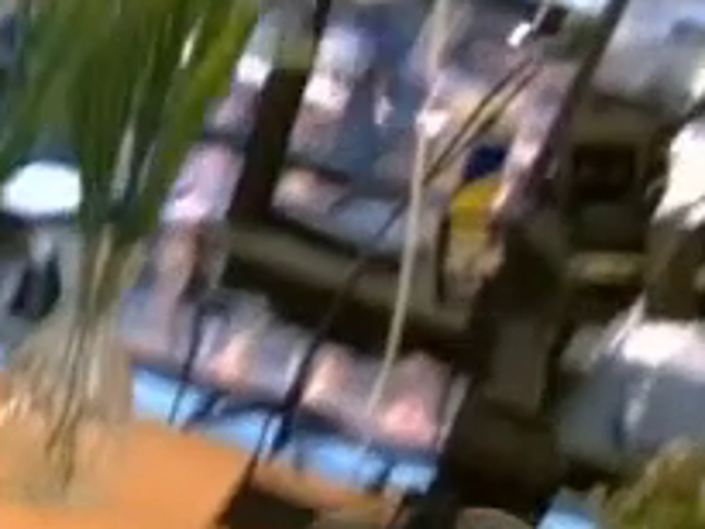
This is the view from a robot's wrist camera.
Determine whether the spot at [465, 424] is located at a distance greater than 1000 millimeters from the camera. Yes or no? No.
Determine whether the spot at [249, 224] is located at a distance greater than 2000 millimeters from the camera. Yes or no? No.
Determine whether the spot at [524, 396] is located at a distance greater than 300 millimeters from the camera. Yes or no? Yes.
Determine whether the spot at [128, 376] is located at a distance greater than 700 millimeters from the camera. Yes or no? No.
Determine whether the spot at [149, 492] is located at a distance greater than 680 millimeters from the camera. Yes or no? No.
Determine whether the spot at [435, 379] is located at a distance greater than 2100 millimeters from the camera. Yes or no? No.
